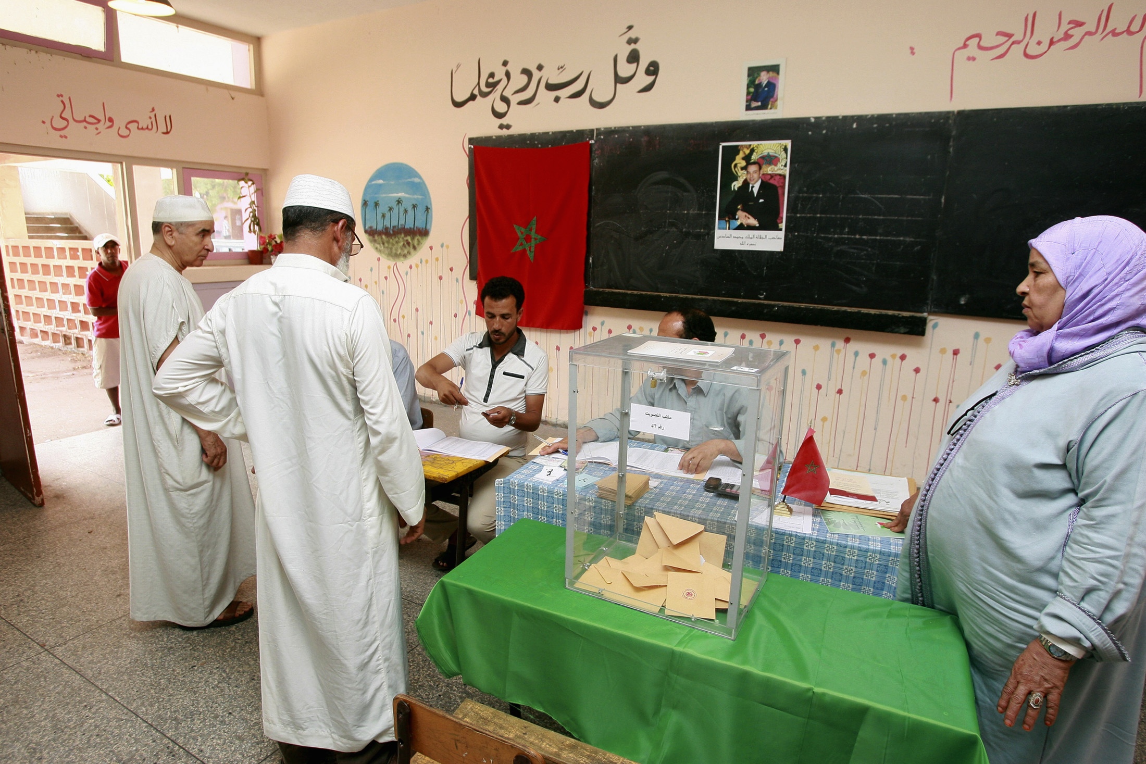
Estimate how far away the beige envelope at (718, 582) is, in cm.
135.6
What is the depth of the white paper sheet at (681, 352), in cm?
134.9
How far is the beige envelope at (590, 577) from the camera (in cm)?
145.7
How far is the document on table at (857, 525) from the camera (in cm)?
166.3
